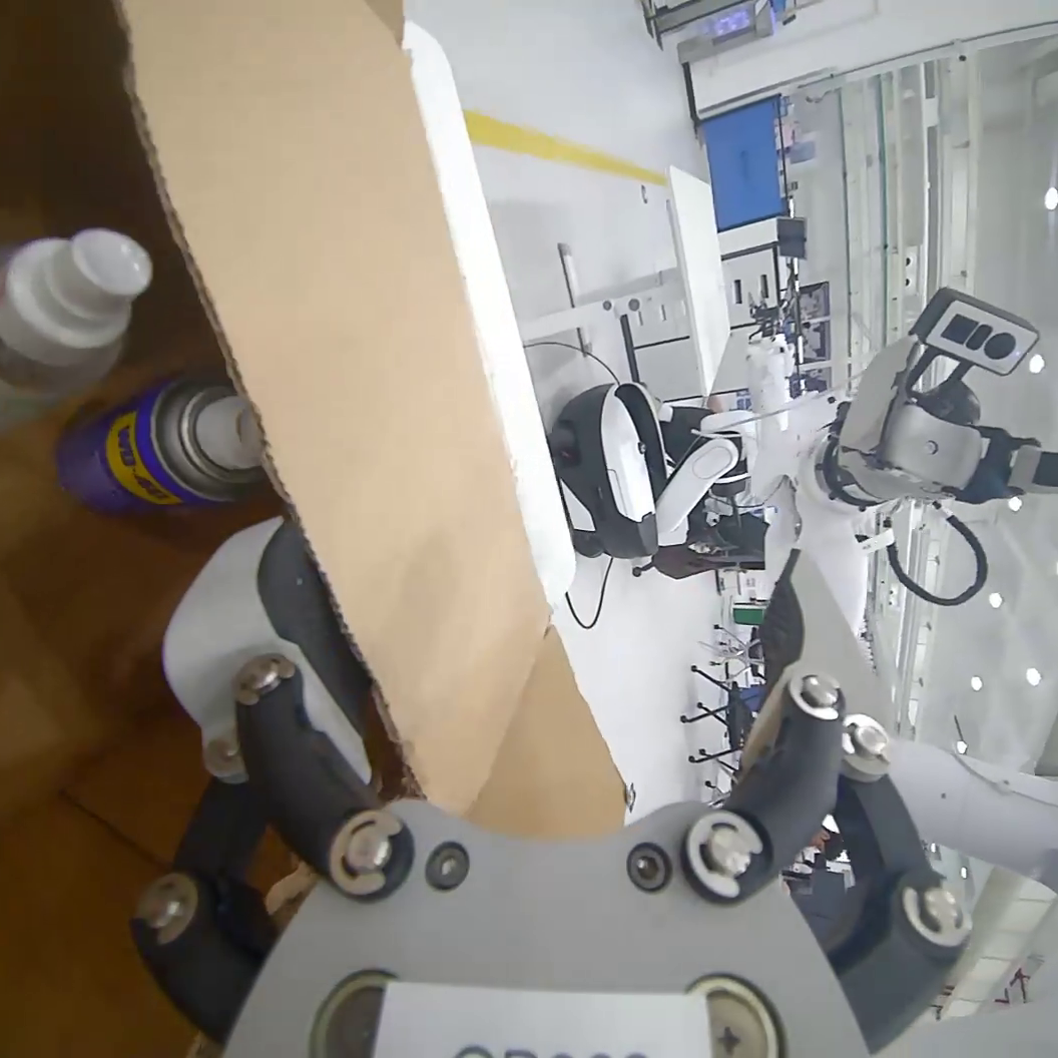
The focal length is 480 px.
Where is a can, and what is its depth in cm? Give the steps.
Pixel: (139, 457)
Edge pixels: (133, 398), (173, 507)
Apparent span = √((173 − 133)² + (507 − 398)²) = 116 px
Actual span ≈ 3.9 cm
Distance from the camera = focal length × actual span ÷ apparent span = 480 × 3.9 ÷ 116 = 16.1 cm
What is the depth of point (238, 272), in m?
0.094
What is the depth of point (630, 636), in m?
2.835
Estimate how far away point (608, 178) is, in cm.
273.6
